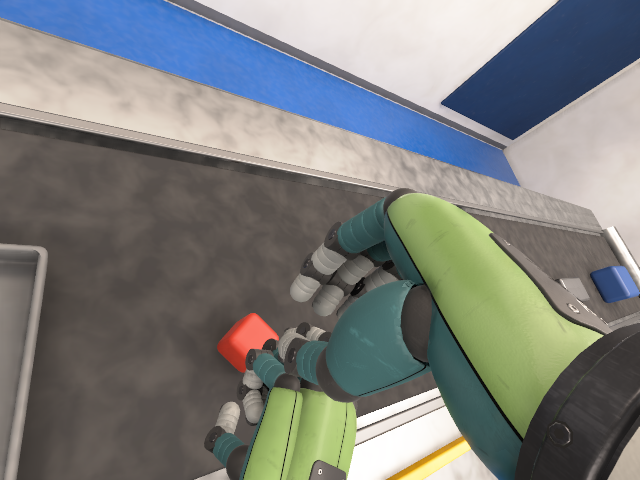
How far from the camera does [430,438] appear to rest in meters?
0.673

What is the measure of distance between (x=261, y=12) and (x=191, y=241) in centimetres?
226.3

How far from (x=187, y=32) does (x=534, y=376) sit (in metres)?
2.488

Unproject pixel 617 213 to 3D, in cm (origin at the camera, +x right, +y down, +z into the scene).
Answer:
(322.7, -28.7, 371.1)

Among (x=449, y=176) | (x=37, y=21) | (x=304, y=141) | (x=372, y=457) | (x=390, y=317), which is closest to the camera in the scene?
(x=390, y=317)

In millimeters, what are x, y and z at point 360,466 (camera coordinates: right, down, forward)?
(67, 372, 562)

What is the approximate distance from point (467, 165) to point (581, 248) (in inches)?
83.31

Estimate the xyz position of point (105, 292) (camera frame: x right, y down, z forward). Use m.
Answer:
(-0.280, 0.069, 0.446)

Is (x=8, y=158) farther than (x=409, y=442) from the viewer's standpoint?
No

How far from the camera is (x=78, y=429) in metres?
0.375

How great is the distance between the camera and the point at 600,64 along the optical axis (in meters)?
3.466

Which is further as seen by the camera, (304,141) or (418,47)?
(418,47)

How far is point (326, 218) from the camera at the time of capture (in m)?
0.754

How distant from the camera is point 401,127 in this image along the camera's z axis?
10.428ft

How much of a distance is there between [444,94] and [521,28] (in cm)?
76.8

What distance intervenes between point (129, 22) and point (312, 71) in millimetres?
1300

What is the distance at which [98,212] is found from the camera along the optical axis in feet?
1.588

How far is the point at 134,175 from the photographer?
53.9cm

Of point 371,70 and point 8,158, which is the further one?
point 371,70

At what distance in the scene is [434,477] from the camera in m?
0.638

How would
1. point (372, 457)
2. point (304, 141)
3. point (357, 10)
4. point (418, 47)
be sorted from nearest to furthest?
1. point (372, 457)
2. point (304, 141)
3. point (357, 10)
4. point (418, 47)

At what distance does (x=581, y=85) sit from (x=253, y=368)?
4863mm

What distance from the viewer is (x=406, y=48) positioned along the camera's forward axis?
2770mm
